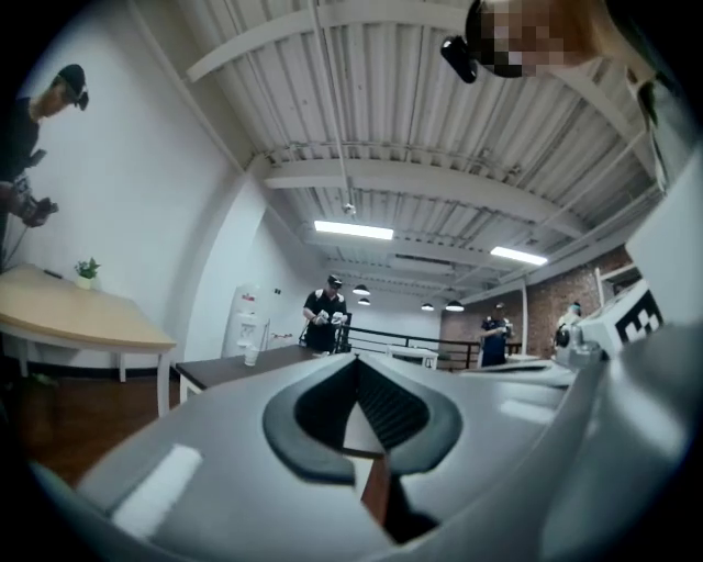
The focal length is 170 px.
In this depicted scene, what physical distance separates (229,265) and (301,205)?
178.5 cm

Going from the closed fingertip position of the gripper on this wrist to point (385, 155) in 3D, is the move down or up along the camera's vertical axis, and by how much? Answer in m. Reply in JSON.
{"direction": "up", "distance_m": 1.475}

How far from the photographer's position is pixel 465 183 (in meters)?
1.551

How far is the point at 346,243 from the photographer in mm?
3491

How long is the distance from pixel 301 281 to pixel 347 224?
2.243 meters

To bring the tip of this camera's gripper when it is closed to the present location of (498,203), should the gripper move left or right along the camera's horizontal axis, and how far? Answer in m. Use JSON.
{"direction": "right", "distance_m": 1.692}

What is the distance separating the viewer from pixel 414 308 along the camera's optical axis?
5.085 meters

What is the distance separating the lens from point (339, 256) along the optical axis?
4.742m

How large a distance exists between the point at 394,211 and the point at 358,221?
2.439 feet

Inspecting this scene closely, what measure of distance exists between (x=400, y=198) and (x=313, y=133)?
4.819 ft

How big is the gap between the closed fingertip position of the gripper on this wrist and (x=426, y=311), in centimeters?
554.8

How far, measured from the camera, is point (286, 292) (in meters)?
3.307

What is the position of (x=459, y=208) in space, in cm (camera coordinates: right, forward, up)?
(164.7, 217.5, 106.1)

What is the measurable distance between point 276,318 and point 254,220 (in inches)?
77.21

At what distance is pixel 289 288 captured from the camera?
11.264 ft

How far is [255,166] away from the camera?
167.6 cm

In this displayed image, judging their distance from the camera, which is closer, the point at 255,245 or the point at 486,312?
the point at 255,245

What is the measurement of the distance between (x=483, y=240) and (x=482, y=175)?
1674 millimetres

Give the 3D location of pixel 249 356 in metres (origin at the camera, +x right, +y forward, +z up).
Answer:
(-0.510, 0.702, -0.396)

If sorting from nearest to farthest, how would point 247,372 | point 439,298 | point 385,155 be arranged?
point 247,372 → point 385,155 → point 439,298

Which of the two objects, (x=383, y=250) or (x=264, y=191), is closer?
(x=264, y=191)

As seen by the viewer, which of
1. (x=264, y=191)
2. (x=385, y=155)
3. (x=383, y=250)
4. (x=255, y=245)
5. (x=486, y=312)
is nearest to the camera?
(x=385, y=155)

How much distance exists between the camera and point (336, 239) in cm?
353.3

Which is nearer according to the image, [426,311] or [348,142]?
[348,142]

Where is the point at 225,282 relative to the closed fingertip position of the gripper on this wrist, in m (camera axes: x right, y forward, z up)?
(-1.431, 1.489, -0.011)

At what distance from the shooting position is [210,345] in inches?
55.42

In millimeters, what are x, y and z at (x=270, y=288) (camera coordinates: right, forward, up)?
(-1462, 2790, -202)
